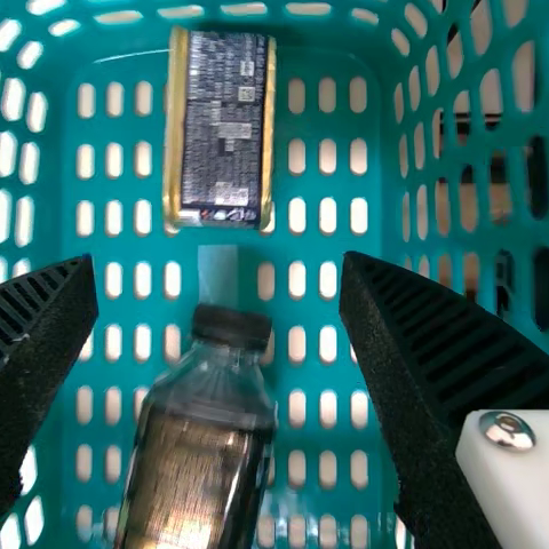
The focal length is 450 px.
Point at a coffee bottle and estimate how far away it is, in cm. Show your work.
Pixel: (201, 445)
Opposite edges: (139, 421), (271, 448)
Apparent span = sqrt((271 - 139)^2 + (448 - 421)^2) = 135 px
Actual span ≈ 6.2 cm
Distance from the camera = focal length * actual span / apparent span = 450 * 6.2 / 135 = 20.7 cm
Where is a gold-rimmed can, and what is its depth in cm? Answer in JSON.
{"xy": [222, 126], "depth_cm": 21.9}
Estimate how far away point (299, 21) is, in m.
0.23
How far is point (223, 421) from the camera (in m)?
0.20
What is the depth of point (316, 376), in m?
0.26
